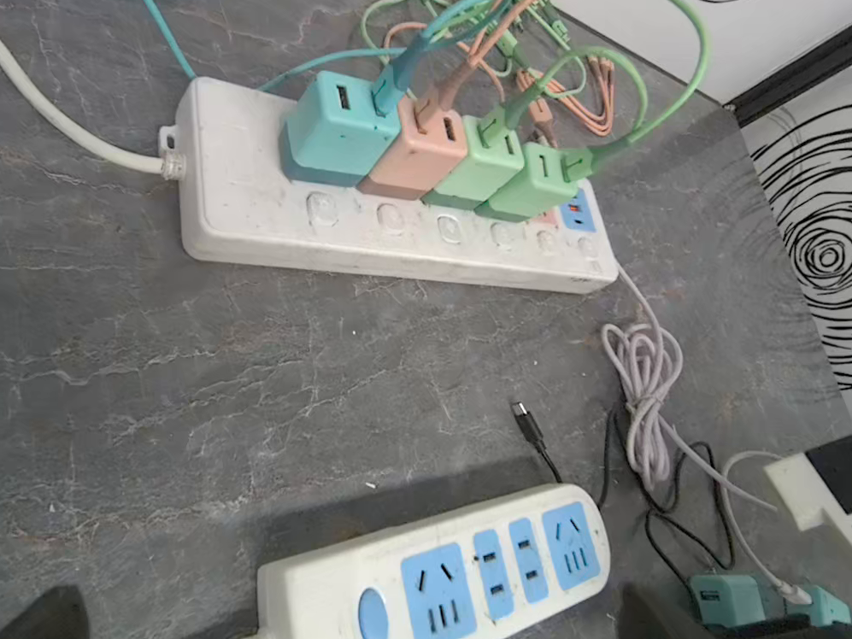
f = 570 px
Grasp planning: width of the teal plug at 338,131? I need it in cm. 4.3 centimetres
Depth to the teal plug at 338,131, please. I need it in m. 0.246 metres
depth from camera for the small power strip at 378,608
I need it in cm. 22.5 centimetres
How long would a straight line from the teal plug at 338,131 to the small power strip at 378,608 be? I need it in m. 0.182 metres
